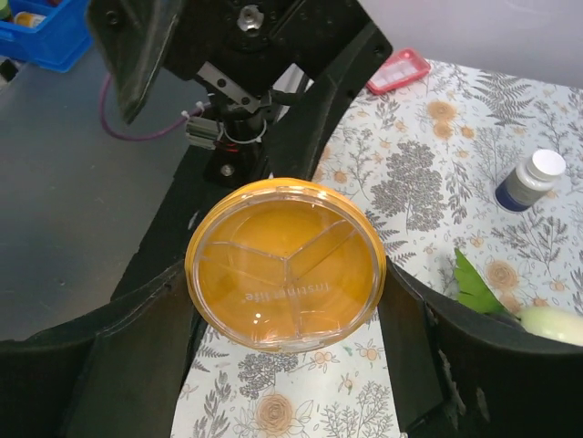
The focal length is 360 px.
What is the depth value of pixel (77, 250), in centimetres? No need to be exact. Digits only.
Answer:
48
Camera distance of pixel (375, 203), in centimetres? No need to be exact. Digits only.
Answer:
51
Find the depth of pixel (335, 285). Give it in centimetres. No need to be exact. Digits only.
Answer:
14
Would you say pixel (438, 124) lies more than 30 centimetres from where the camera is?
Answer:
yes
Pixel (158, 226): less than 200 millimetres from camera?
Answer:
no
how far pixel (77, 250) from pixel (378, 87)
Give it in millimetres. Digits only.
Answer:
522
